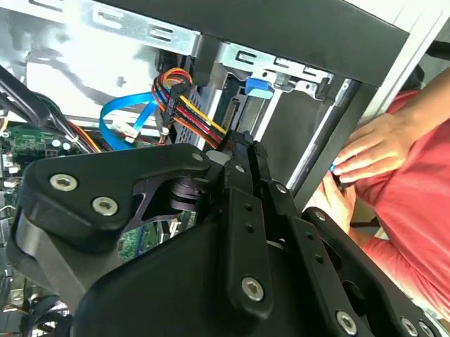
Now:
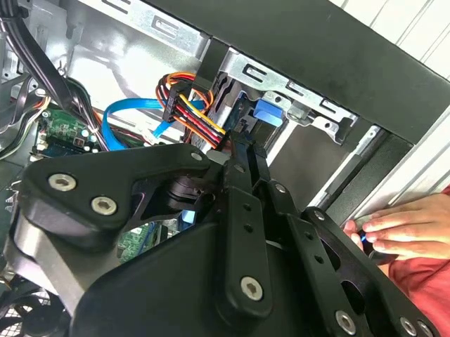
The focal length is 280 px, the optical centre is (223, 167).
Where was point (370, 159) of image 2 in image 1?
[347, 107]
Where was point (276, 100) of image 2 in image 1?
[263, 75]
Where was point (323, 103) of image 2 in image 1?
[305, 70]
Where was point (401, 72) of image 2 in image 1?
[365, 30]
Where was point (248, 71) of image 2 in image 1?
[240, 57]
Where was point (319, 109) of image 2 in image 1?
[302, 76]
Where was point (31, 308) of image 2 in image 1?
[55, 322]
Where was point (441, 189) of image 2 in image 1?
[385, 109]
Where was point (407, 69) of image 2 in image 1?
[369, 26]
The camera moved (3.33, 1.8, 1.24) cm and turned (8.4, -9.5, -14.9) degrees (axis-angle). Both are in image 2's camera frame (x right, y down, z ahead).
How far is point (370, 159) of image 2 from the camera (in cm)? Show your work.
Same point in image 1: (347, 107)
Lens distortion: small
Without the rotation = (347, 107) rotated by (-8.4, 9.5, 14.9) degrees = (412, 188)
Parallax in x = 412 − 370 = 42 px
Pixels from centre = 412 − 223 = 189 px
Depth = (focal length × move right − pixels from centre × move ahead) / parallax = (280 × 3.33 − 189 × 1.24) / 42 = (932.4 − 234.36) / 42 = 698.04 / 42 = 16.6 cm
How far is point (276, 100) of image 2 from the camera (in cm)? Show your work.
Same point in image 1: (263, 75)
Lens distortion: small
Without the rotation = (263, 75) rotated by (-8.4, 9.5, 14.9) degrees = (327, 135)
Parallax in x = 327 − 276 = 51 px
Pixels from centre = 327 − 223 = 104 px
Depth = (focal length × move right − pixels from centre × move ahead) / parallax = (280 × 3.33 − 104 × 1.24) / 51 = (932.4 − 128.96) / 51 = 803.44 / 51 = 15.8 cm
